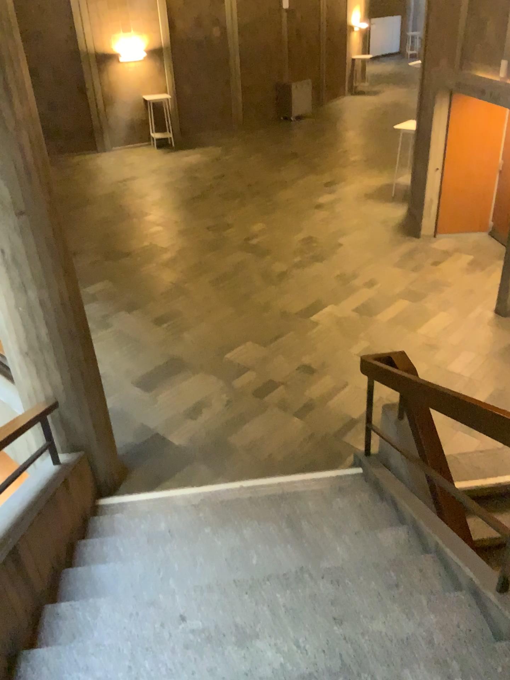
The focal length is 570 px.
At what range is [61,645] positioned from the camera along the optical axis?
7.85ft

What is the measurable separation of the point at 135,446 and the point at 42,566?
78.9 inches

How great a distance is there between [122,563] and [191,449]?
164 centimetres

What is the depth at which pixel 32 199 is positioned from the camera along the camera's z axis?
3053 mm

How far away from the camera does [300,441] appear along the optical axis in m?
4.71

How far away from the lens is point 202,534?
3.41 metres

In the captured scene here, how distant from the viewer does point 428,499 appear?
3385 millimetres

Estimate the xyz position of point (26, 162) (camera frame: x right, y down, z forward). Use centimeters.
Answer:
(-120, -90, 297)

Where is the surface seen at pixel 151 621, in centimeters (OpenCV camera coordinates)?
(-46, 128, 251)

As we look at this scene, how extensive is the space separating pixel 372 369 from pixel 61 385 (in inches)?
78.4

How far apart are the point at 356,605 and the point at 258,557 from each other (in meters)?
0.67

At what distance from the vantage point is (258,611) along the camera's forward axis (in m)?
2.53

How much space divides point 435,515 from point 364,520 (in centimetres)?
42

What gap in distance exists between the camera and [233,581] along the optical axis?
110 inches

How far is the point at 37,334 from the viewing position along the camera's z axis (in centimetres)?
344

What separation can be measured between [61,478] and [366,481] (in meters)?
2.04

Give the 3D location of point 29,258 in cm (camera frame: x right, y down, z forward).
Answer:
(-127, -42, 319)

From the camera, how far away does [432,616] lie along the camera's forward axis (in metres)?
2.36
